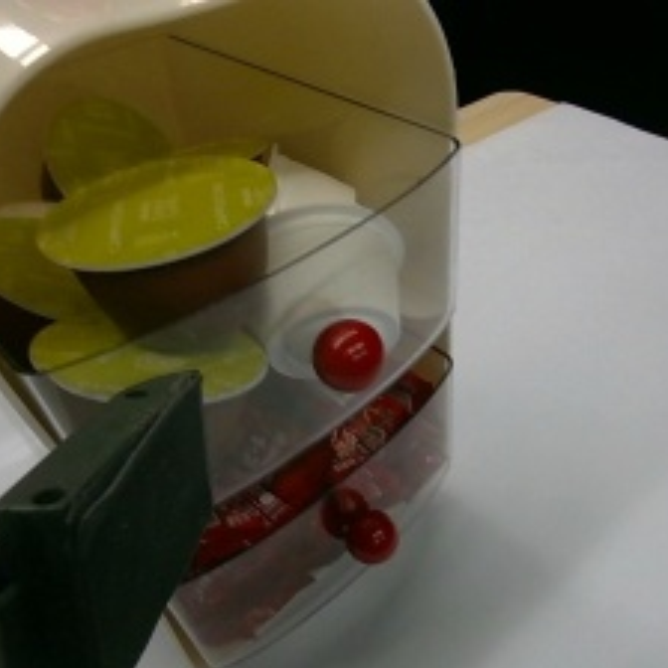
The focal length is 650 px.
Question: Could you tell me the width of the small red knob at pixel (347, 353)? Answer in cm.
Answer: 1.6 centimeters

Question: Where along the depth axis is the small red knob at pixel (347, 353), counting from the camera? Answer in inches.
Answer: 5.8 inches

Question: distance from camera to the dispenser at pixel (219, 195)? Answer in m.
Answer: 0.158 meters

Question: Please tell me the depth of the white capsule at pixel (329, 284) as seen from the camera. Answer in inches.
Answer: 5.8 inches

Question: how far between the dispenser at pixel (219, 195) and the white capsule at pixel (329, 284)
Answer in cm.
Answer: 3.8 centimeters

